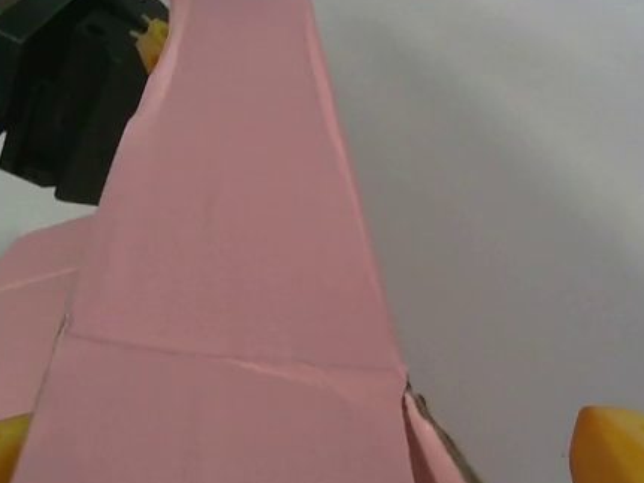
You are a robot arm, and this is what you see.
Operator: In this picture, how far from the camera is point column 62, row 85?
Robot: approx. 6.7 inches
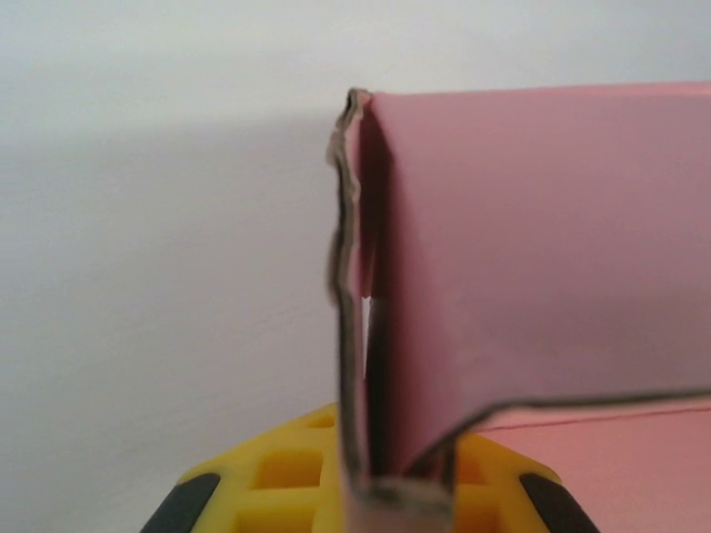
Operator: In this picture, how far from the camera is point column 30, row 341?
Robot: approx. 6.0 inches
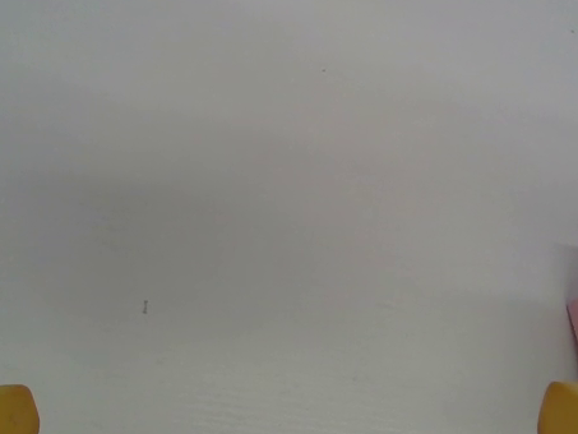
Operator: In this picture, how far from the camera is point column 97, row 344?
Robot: approx. 7.9 inches
